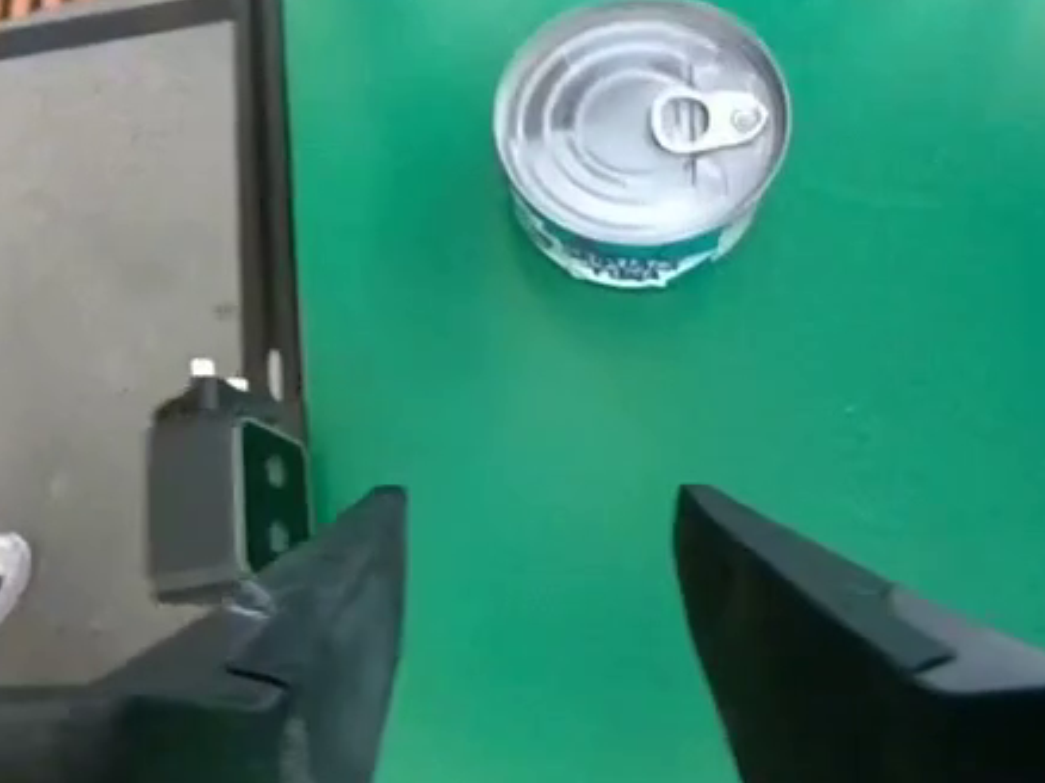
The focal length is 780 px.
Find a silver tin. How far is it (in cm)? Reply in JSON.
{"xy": [640, 99], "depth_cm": 23.4}
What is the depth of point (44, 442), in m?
1.179
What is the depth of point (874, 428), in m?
0.238
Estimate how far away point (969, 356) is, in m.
0.241
